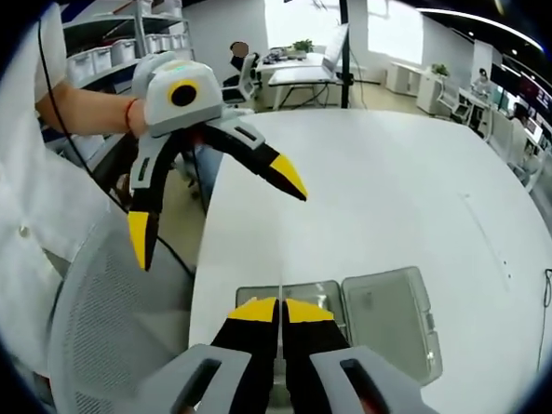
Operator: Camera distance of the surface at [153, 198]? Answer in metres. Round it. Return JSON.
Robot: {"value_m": 0.15}
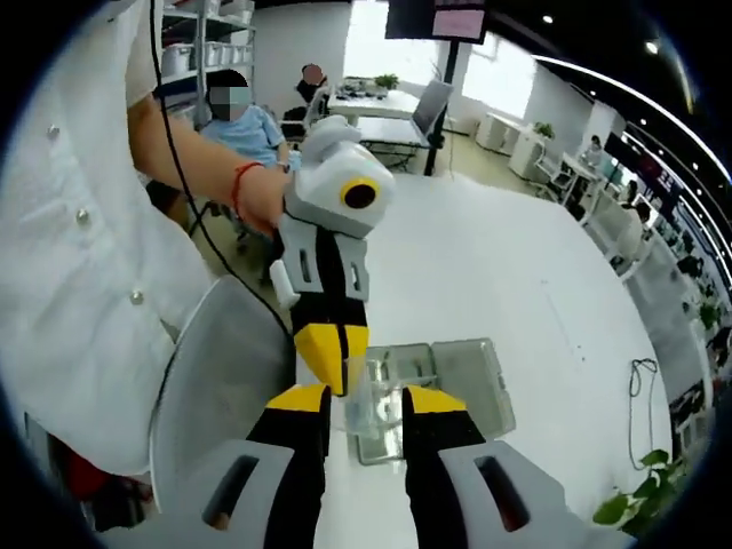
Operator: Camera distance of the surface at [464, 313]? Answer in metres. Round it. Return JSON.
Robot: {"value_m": 0.42}
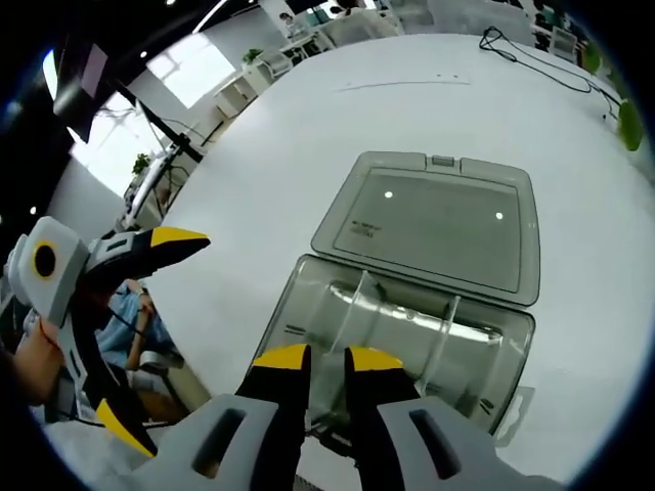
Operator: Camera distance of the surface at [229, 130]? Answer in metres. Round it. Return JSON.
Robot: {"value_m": 0.59}
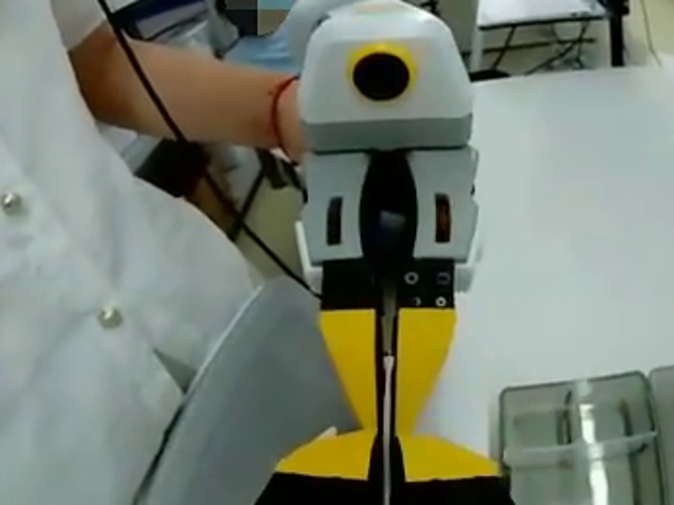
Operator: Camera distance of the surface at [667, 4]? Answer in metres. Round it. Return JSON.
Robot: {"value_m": 2.47}
